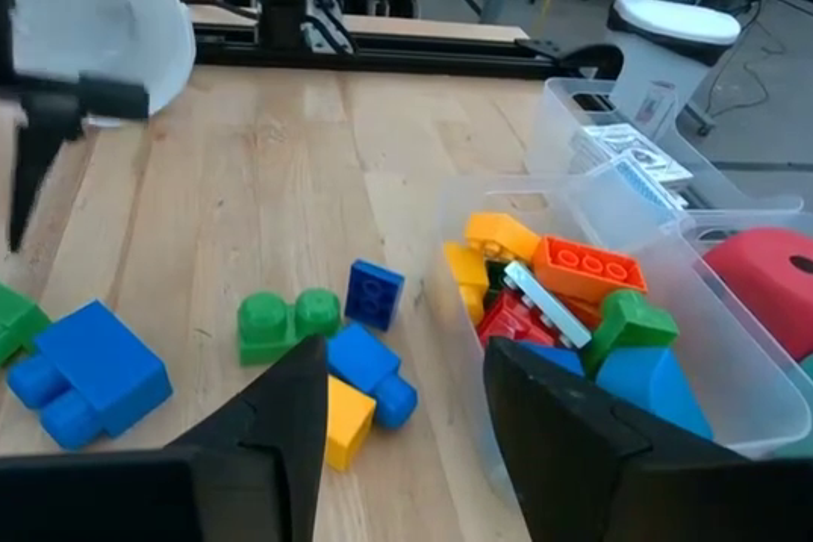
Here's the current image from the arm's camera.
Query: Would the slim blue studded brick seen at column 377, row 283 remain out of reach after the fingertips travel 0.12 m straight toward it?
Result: Yes
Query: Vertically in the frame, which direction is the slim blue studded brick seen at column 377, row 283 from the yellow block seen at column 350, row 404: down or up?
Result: Up
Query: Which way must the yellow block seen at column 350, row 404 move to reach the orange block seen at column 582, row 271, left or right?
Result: Right
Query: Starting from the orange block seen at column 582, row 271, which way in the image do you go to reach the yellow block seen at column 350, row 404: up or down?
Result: Down
